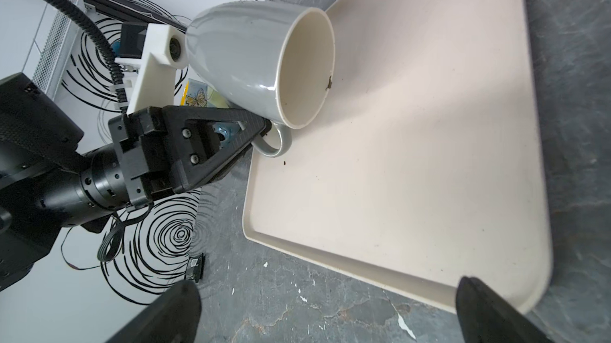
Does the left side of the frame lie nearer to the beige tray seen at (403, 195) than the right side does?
no
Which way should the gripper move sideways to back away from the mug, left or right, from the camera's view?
right
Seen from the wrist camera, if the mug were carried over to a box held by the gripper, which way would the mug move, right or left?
right
